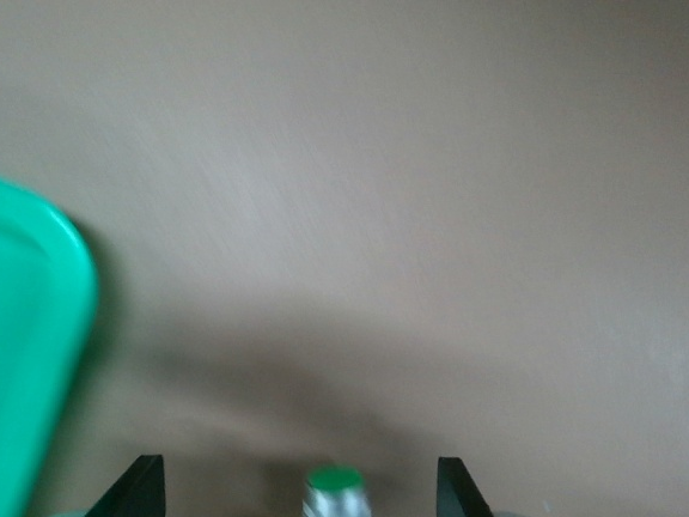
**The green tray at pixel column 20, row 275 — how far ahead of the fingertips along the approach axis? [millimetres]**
43 mm

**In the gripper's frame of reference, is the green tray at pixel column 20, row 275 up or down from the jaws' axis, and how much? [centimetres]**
6.6 cm up

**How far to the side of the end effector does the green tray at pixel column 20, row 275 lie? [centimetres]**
12.6 cm left

